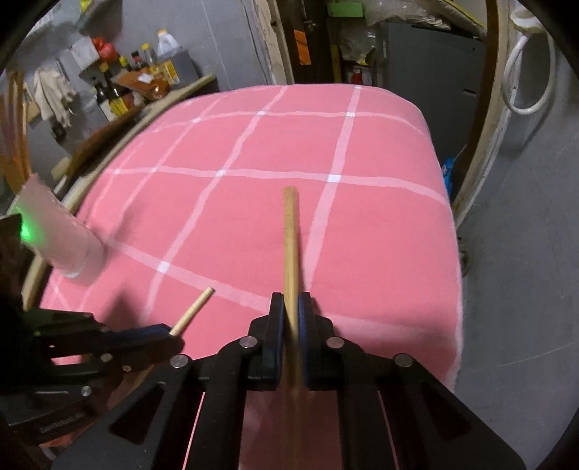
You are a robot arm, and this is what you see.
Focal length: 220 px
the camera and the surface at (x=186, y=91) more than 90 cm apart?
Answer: Nope
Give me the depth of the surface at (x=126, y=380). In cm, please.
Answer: 10.8
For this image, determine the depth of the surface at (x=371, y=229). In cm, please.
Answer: 13.9
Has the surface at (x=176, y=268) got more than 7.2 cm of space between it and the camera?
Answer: Yep
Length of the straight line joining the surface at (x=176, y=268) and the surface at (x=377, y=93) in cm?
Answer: 32.0
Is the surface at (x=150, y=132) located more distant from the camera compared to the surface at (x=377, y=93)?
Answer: Yep
